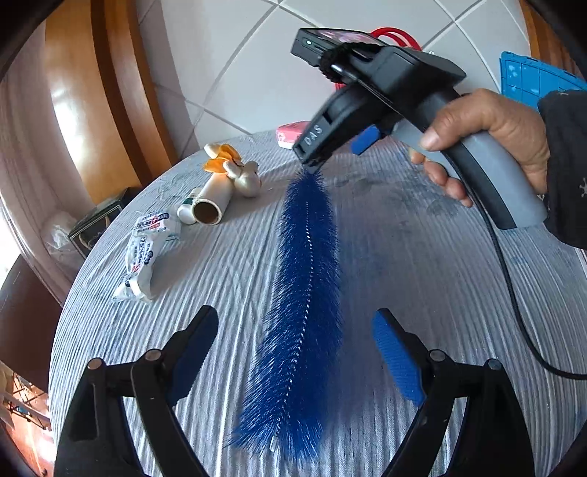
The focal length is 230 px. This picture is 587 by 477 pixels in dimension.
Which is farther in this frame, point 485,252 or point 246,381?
point 485,252

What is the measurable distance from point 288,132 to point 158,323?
1.363 feet

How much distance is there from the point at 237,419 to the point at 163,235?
0.243 meters

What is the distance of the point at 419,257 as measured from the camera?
0.205m

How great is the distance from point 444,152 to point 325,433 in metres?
0.194

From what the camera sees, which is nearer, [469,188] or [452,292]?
[469,188]

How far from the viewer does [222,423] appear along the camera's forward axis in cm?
12.3

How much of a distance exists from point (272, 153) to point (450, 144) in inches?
17.06

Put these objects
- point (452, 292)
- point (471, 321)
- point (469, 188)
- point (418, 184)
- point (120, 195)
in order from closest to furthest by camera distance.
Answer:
point (469, 188)
point (471, 321)
point (452, 292)
point (418, 184)
point (120, 195)

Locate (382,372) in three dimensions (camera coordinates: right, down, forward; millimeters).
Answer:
(65, 90, 136)

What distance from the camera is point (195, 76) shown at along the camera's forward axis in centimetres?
50.3

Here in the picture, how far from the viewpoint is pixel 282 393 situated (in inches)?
5.13

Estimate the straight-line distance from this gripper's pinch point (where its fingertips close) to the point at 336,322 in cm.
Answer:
5.9

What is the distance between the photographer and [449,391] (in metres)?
0.047

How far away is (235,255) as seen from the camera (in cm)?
25.1

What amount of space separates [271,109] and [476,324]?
0.715 metres

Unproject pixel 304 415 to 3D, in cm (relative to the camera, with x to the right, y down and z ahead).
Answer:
(0.8, 11.1, 11.9)

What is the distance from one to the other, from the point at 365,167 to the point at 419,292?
0.257 meters

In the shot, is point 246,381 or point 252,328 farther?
point 252,328

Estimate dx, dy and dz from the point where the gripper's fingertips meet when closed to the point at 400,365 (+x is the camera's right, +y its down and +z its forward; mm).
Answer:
(43, 12, -57)

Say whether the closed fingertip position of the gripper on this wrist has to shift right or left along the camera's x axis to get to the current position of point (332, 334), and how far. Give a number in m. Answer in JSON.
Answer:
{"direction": "right", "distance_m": 0.031}

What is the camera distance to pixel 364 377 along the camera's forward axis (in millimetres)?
137

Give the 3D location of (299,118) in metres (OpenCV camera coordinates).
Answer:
(0.022, -0.406, 0.621)

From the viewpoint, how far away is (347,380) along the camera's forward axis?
0.138 m

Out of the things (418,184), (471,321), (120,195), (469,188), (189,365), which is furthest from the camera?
(120,195)

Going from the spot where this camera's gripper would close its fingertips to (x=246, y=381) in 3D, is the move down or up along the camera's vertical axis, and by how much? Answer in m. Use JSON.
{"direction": "down", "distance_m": 0.067}

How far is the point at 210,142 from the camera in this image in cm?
67.1
